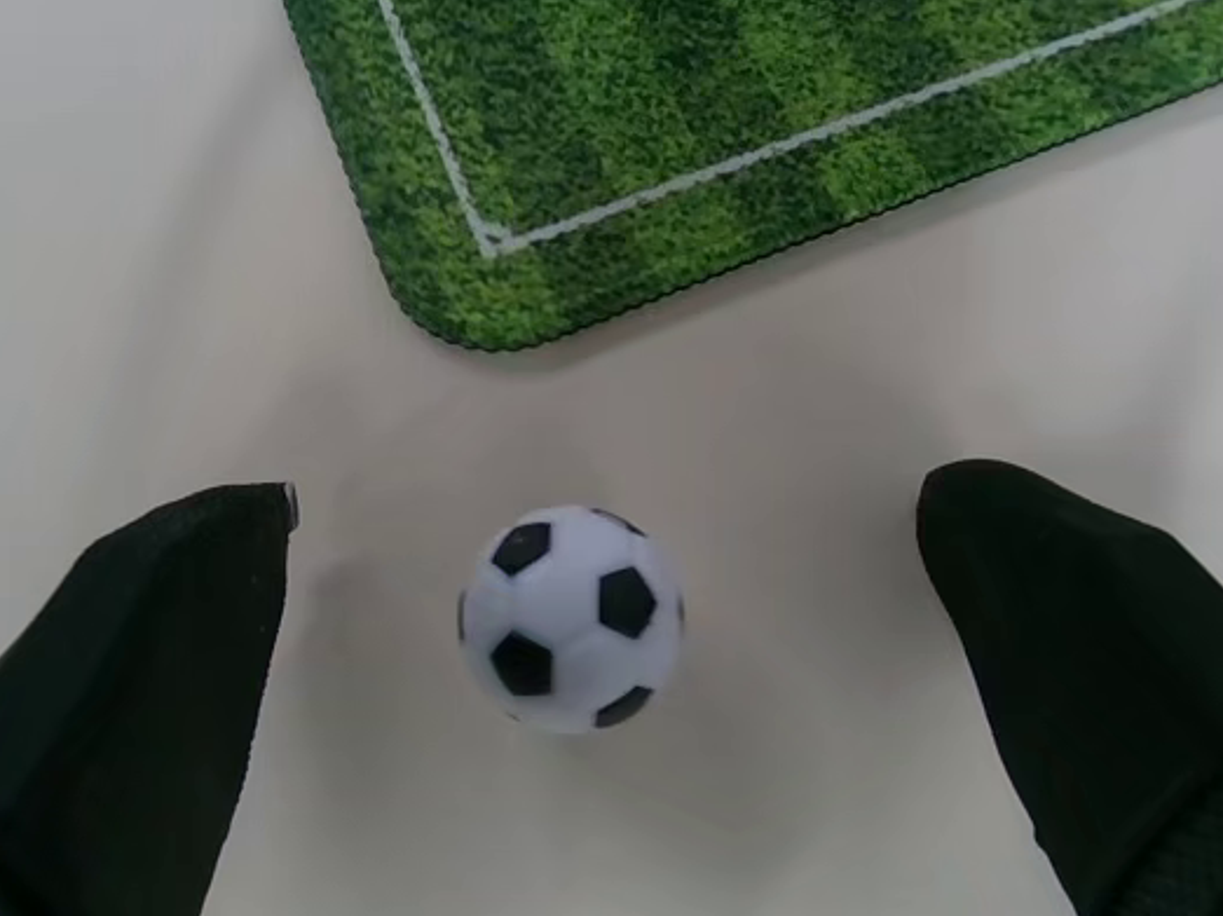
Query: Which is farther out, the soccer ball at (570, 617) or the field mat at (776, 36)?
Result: the field mat
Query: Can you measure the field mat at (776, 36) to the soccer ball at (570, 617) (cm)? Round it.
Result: roughly 8 centimetres
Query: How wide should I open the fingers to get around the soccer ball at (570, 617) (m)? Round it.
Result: roughly 0.02 metres
